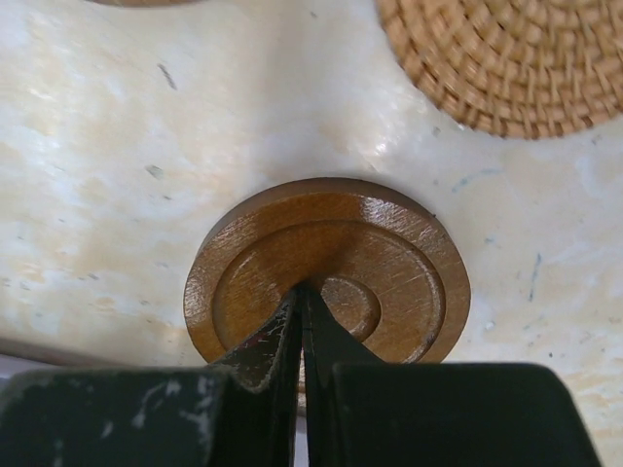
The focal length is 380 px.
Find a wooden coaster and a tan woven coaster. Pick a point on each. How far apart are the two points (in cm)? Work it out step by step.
Wooden coaster: pixel (385, 267), depth ≈ 14.0 cm
Tan woven coaster: pixel (518, 68), depth ≈ 10.5 cm
Offset in the image plane ≈ 6.6 cm
Depth offset = 14.0 - 10.5 = 3.5 cm
Distance = √(offset in the image plane² + depth offset²) = √(6.6² + 3.5²) = 7.5 cm
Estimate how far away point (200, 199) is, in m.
0.13
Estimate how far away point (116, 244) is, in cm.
14.1
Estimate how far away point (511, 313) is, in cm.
16.2
